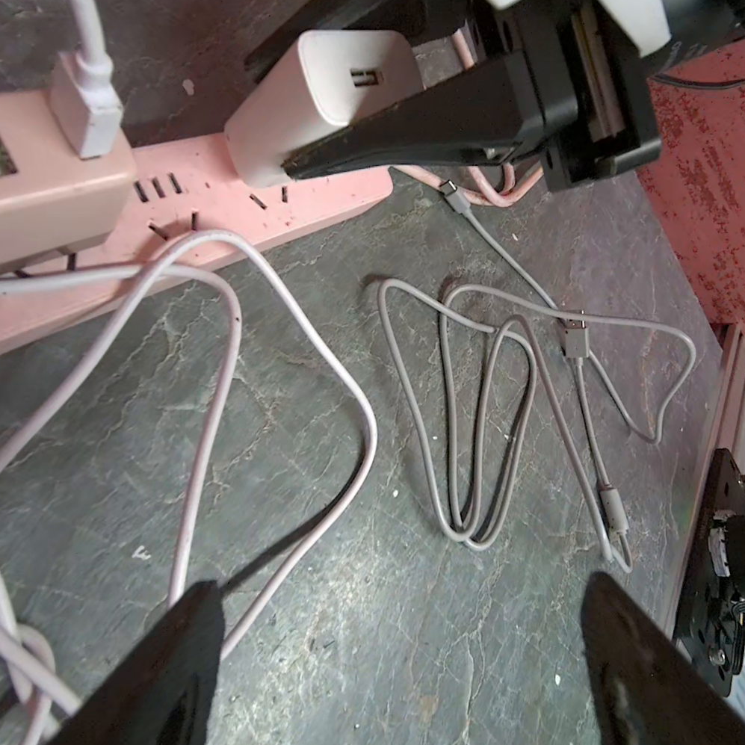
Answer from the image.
Input: A vertical partition drawn in the image halfway between the plug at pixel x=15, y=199 and the white charger block at pixel x=344, y=74 splits the picture in two. Which part holds the plug: right or left?
Output: left
Input: Sweeping your gaze up the frame from its lower edge, which would you notice first, the plug or the white charger block at pixel x=344, y=74?
Output: the plug
Input: To find the plug in a copy of this photo rotated 180 degrees, should you look on the left or right?
Output: right
Input: Sliding a ruler held flat across the picture from its top edge downward, which of the white charger block at pixel x=344, y=74 or the plug does the ruler reach first?
Output: the white charger block
